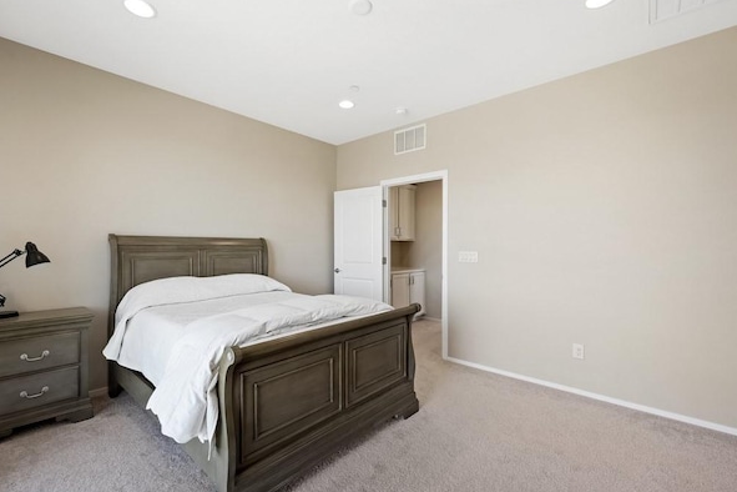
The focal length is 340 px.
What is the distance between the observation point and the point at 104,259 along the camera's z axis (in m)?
2.78

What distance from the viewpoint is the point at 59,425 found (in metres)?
2.22

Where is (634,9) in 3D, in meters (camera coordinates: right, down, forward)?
(1.66, -1.48, 2.18)

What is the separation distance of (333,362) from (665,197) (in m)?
2.68

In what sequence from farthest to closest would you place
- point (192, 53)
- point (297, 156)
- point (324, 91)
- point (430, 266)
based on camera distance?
point (430, 266) > point (297, 156) > point (324, 91) > point (192, 53)

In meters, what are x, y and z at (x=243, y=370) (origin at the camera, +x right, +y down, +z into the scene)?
(-0.58, 0.57, 1.53)

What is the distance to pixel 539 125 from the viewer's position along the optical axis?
3142mm

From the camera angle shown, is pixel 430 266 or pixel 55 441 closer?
pixel 55 441

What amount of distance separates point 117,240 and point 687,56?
457 centimetres

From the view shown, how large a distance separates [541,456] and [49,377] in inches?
126

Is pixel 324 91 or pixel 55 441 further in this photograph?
pixel 324 91

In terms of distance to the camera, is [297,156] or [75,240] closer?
[75,240]

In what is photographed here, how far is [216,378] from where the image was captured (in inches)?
57.6

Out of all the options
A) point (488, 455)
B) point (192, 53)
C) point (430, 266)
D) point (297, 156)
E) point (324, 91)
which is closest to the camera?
point (488, 455)

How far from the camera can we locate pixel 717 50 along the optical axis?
7.85ft

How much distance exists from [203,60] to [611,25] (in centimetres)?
295

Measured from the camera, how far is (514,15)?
2.21 meters

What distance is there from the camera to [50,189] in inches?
99.0

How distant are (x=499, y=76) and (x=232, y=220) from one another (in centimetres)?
297

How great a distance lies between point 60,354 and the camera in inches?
87.2

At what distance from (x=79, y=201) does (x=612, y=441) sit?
425cm

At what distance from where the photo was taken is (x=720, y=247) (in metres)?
2.38

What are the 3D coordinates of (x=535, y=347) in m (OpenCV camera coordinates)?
(1.54, 0.94, 3.16)
